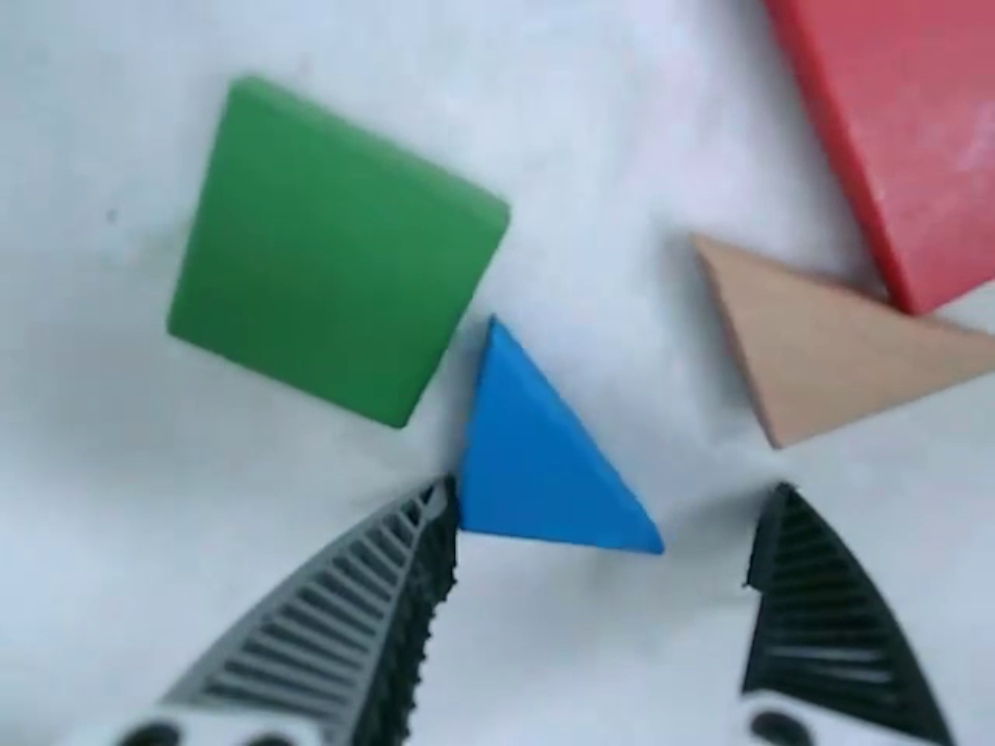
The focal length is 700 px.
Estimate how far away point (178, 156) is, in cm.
9.8
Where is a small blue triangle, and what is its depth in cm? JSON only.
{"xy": [537, 457], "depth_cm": 11.3}
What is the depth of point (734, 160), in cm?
9.7
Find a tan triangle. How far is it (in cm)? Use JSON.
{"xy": [823, 350], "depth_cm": 10.0}
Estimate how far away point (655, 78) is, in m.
0.093
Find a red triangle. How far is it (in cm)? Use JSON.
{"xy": [902, 140], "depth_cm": 8.7}
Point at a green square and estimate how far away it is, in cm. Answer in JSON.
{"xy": [335, 250], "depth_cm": 9.4}
